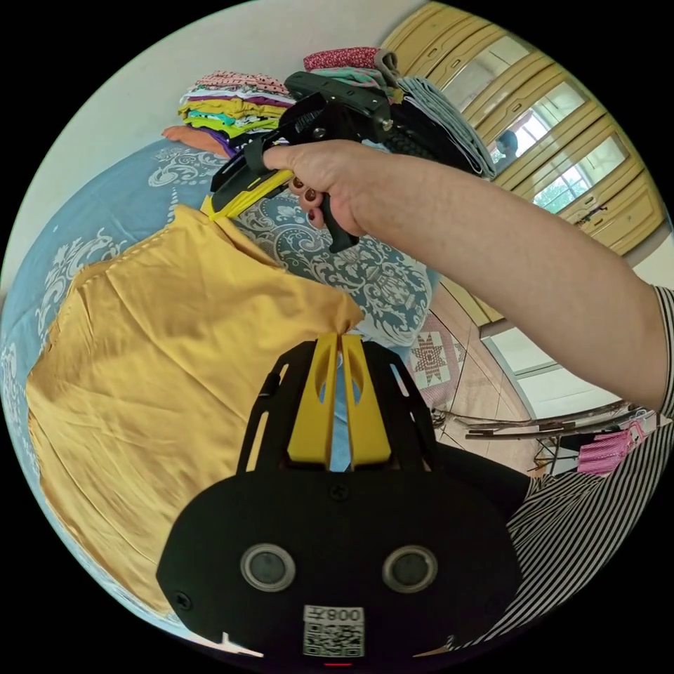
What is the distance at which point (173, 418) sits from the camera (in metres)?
0.237

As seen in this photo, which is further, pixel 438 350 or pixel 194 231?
pixel 438 350

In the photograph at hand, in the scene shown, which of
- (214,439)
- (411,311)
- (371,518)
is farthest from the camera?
(411,311)

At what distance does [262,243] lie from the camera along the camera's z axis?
39.0 cm

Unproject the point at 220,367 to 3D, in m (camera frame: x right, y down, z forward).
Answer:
(-0.196, 0.041, 0.292)

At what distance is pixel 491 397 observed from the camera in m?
1.797

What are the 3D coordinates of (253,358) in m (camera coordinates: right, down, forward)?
(-0.146, 0.026, 0.317)

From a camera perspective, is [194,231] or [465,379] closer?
[194,231]

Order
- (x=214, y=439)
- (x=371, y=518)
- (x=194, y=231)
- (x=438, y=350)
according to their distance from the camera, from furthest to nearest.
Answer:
(x=438, y=350) > (x=194, y=231) > (x=214, y=439) > (x=371, y=518)

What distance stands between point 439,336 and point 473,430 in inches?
35.68

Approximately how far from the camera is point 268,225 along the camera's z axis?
16.20 inches

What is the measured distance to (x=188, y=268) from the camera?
305 millimetres

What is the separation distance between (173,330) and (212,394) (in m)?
0.135

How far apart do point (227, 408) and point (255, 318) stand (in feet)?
0.524

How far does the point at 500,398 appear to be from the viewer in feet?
6.184

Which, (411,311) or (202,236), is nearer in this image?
(202,236)

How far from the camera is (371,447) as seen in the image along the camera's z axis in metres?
0.065

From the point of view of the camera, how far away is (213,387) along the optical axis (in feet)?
0.916

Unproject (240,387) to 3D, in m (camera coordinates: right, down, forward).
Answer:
(-0.162, 0.073, 0.296)

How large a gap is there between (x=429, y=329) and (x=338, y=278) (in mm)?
1407

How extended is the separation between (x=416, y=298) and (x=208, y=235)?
530 millimetres

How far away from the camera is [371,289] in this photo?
0.455 meters

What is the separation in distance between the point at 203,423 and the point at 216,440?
0.035m
